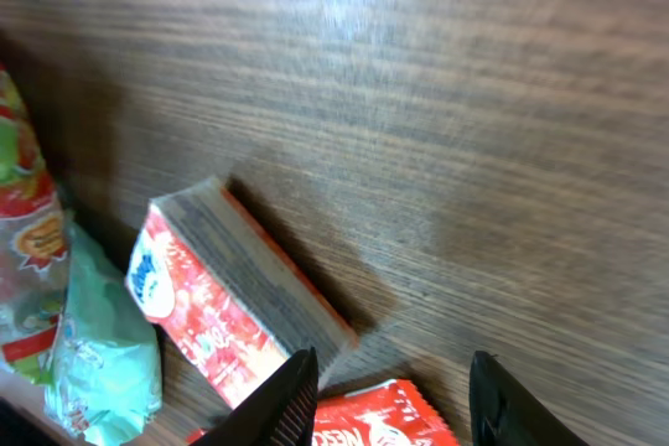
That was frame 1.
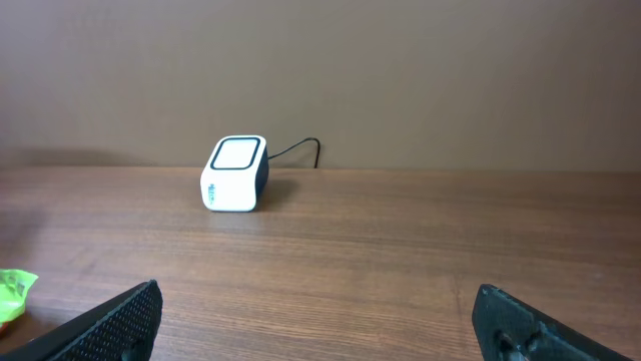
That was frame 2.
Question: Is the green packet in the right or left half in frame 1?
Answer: left

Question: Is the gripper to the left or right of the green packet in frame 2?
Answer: right

